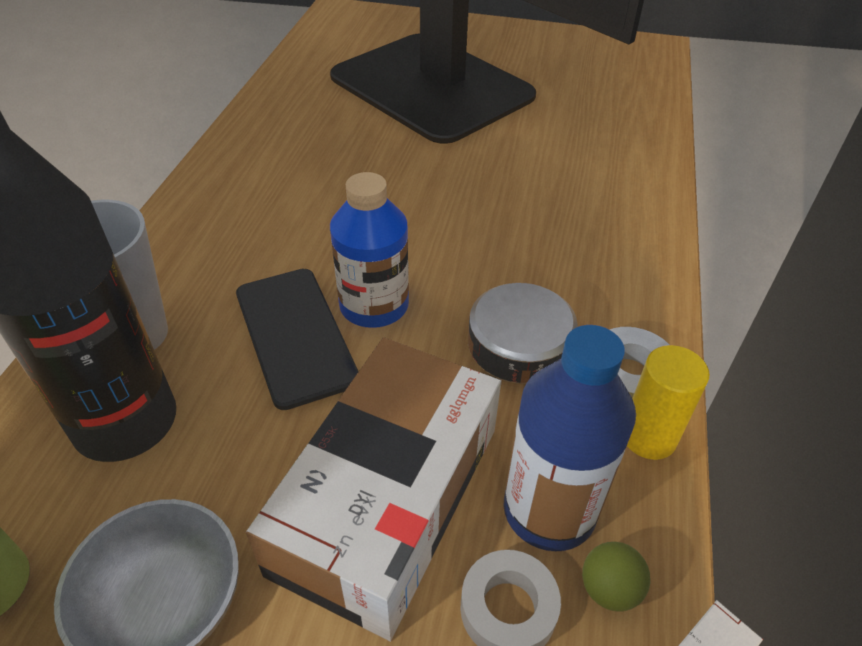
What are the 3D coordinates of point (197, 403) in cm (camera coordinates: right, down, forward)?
(-17.7, 6.1, 53.2)

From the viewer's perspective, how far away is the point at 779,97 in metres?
2.661

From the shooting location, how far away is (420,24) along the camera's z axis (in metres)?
0.832

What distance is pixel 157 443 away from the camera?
50.8 centimetres

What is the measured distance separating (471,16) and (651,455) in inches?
29.32

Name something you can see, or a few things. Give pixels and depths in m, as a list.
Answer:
- box [377,486]: 0.416 m

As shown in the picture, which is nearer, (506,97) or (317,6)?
(506,97)

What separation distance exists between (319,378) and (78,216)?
216 millimetres

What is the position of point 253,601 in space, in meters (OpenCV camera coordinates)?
(-0.109, 0.171, 0.430)

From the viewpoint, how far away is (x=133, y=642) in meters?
0.409

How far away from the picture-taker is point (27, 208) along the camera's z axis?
357 mm

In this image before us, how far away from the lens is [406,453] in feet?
1.416

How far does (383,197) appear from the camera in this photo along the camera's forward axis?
51.7 cm

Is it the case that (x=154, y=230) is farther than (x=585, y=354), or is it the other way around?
(x=154, y=230)

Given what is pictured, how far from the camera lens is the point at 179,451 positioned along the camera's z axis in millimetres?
503

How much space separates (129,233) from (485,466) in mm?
323

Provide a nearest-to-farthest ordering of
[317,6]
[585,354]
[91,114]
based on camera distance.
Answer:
1. [585,354]
2. [317,6]
3. [91,114]

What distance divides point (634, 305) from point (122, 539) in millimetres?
435
